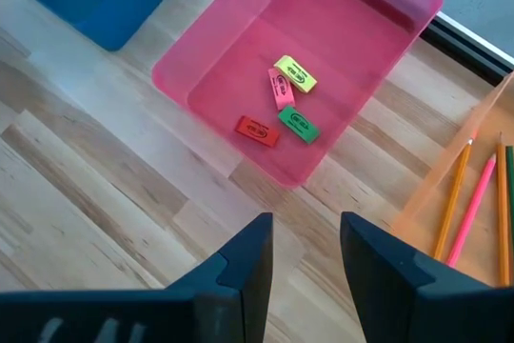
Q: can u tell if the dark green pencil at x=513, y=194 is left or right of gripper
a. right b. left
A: a. right
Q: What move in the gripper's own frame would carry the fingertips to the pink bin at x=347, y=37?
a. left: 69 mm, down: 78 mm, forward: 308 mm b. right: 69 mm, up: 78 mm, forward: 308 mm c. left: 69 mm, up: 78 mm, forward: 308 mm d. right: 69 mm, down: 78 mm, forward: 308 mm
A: b. right: 69 mm, up: 78 mm, forward: 308 mm
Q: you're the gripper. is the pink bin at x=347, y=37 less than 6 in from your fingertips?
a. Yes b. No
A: b. No
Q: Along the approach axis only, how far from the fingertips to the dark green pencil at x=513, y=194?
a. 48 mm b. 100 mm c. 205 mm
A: c. 205 mm
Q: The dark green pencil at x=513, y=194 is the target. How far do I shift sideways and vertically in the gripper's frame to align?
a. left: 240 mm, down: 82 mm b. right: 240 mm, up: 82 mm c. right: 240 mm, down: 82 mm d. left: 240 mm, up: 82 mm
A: c. right: 240 mm, down: 82 mm
